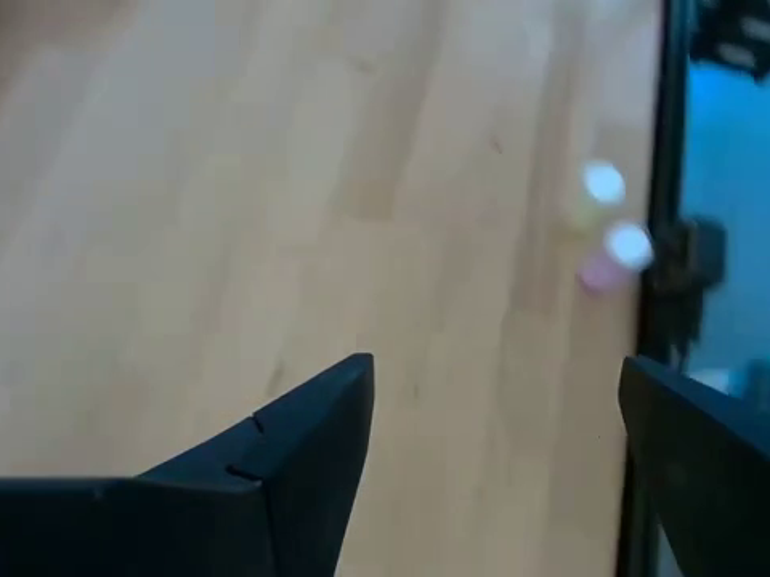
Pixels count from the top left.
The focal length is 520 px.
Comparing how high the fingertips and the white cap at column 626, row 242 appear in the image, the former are lower.
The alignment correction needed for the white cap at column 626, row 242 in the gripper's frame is 10.0 centimetres right and 2.7 centimetres down.
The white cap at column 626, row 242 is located 24.6 centimetres from the end effector's fingertips.
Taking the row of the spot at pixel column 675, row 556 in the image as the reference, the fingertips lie above it.
